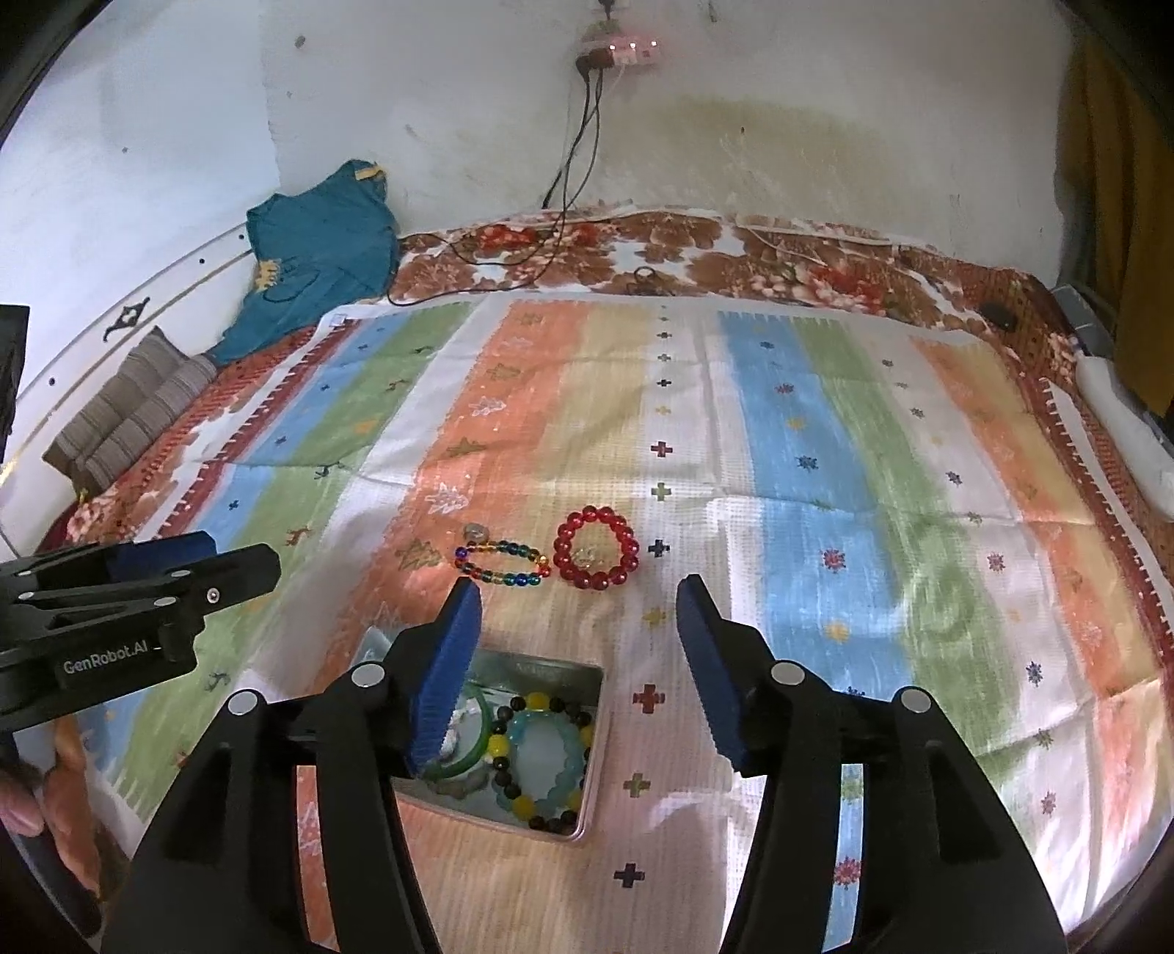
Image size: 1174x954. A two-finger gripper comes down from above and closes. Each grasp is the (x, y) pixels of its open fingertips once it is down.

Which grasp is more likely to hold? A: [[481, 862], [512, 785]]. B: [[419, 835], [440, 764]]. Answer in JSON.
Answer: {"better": "A", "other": "off_balance"}

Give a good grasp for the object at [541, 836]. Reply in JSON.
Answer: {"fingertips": [[514, 870], [536, 792]]}

